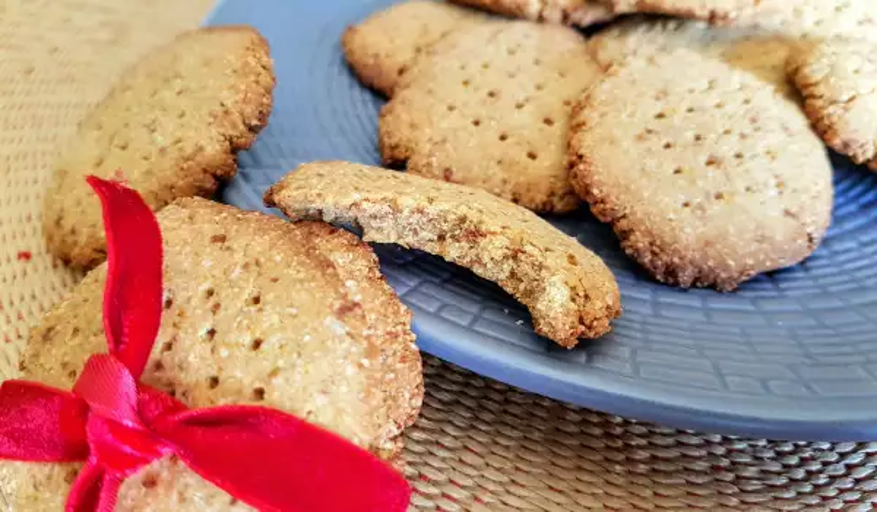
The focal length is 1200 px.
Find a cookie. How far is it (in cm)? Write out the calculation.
Location: (464, 239)
Edge pixels: (294, 171), (619, 303)
Apparent span = sqrt((619 - 294)^2 + (303 - 171)^2) = 351 px
Real span ≈ 6.2 cm
Distance = focal length * real span / apparent span = 1200 * 6.2 / 351 = 21.2 cm
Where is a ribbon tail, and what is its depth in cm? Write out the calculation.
Location: (130, 274)
Edge pixels: (122, 185), (138, 378)
Apparent span = sqrt((138 - 122)^2 + (378 - 185)^2) = 194 px
Real span ≈ 3.2 cm
Distance = focal length * real span / apparent span = 1200 * 3.2 / 194 = 19.8 cm
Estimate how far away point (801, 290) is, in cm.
23.9
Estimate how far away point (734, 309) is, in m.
0.233
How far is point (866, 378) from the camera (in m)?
0.214
